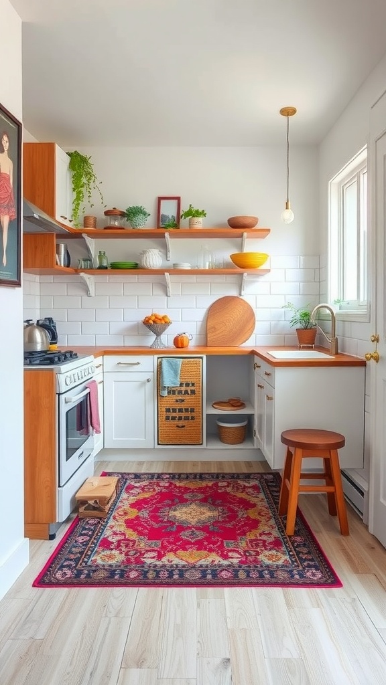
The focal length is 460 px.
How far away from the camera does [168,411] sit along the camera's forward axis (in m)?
3.52

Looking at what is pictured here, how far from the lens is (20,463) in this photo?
84.0 inches

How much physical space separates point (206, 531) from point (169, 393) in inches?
48.7

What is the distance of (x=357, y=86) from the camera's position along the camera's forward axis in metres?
2.85

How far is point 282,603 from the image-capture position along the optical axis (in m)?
1.86

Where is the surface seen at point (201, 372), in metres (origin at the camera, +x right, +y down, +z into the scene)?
(0.06, 0.23, 3.51)

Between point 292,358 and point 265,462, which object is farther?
point 265,462

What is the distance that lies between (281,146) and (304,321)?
1.51 m

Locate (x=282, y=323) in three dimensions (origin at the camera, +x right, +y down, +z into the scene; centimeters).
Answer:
(78, -17, 402)

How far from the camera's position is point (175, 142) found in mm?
3852

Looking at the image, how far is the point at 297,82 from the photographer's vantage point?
2820 mm

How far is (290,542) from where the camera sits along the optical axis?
2338mm

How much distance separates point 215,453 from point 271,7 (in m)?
2.88

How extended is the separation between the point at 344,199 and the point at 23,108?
95.1 inches

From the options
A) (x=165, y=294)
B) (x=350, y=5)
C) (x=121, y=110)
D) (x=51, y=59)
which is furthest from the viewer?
(x=165, y=294)

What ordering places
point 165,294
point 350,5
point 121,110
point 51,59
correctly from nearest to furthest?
point 350,5 < point 51,59 < point 121,110 < point 165,294

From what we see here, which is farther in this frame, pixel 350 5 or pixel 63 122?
pixel 63 122

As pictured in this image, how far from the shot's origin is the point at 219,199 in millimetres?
3971

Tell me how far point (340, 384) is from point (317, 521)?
0.80m

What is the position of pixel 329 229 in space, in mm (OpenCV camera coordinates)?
(1086, -899, 3682)

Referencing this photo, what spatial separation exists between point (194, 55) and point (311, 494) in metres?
2.74

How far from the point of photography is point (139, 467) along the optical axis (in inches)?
138

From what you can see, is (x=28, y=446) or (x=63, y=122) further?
(x=63, y=122)
